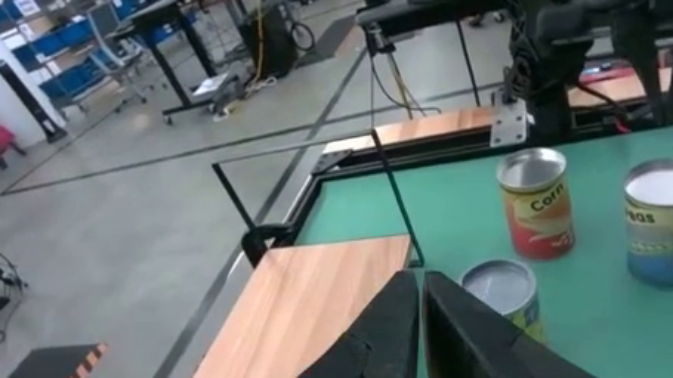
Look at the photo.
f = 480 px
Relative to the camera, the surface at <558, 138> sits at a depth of 0.64 m.
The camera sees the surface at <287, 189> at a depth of 2.81 m.
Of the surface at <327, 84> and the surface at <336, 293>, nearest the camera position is the surface at <336, 293>.
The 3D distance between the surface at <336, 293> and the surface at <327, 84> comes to 3.69 m.
